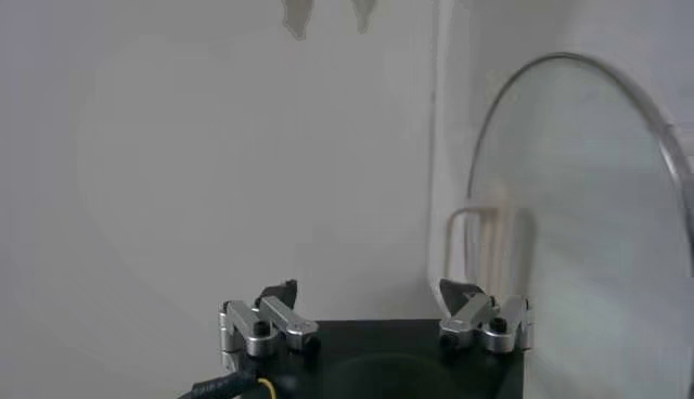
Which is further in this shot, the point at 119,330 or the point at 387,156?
the point at 119,330

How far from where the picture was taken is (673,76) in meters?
0.153

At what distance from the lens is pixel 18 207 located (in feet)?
2.076

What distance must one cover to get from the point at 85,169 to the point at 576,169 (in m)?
0.729

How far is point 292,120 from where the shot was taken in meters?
0.609

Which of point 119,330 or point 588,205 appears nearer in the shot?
point 588,205

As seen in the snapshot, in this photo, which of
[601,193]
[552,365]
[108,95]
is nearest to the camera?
[601,193]

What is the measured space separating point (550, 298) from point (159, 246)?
63.7cm

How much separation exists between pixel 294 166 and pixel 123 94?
310 millimetres

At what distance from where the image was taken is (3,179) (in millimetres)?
620

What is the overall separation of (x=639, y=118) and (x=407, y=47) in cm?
47.0

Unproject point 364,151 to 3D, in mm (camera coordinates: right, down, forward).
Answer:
(25, -90, 621)

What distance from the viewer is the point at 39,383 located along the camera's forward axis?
70.1 cm

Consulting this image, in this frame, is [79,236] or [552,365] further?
[79,236]

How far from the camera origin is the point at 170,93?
1.955 feet

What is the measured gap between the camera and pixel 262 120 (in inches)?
23.94

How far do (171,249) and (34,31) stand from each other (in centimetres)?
41.3

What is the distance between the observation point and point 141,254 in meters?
0.654

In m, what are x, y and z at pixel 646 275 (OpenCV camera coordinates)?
(0.139, 0.034, 0.165)

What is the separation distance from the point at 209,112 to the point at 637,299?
0.609 metres

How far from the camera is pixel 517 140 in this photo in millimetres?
289

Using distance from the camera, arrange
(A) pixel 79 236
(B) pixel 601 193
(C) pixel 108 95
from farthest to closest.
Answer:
1. (A) pixel 79 236
2. (C) pixel 108 95
3. (B) pixel 601 193

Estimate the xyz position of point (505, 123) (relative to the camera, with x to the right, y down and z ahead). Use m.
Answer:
(0.136, -0.070, 0.311)
